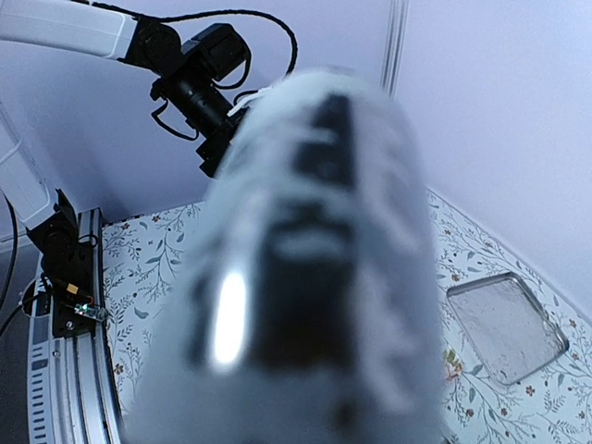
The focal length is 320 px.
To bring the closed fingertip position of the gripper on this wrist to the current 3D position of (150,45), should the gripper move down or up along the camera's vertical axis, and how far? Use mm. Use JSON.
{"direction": "up", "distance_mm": 252}

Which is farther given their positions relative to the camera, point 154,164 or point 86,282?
point 154,164

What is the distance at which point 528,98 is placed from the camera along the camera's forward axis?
0.45 metres

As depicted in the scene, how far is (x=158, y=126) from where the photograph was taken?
56.3cm

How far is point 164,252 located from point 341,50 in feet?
1.89

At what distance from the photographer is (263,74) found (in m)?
0.60

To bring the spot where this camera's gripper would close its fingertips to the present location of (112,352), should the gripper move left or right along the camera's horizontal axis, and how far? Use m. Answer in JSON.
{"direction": "left", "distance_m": 0.243}

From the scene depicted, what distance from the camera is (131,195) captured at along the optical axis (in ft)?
2.00

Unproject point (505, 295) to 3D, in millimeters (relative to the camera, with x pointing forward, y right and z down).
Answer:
(448, 356, 129)

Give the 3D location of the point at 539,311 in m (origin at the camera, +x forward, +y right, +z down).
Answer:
(0.416, 0.417, 0.157)

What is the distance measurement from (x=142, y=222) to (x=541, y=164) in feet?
2.52

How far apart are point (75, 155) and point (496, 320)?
0.80m

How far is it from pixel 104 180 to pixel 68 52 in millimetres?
271

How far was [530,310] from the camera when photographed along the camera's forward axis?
0.42m

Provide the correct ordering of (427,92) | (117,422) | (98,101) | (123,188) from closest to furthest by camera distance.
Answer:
(117,422) < (98,101) < (123,188) < (427,92)

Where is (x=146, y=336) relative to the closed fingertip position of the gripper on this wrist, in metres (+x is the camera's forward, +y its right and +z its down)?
(0.275, -0.202, 0.102)

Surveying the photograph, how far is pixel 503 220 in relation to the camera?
56.5 centimetres

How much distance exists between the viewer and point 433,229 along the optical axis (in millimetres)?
571

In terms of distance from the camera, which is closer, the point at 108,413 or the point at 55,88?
the point at 108,413

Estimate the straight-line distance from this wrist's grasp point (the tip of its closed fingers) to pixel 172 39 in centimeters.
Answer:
37.3

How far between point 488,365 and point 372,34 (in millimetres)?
727

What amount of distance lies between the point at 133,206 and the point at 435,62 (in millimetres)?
753

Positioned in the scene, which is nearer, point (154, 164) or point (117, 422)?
point (117, 422)

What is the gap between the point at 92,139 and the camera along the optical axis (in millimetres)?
507

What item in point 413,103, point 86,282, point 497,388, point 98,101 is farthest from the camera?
point 413,103

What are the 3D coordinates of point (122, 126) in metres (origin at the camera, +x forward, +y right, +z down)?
(0.525, -0.335, -0.180)

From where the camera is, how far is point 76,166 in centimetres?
51.6
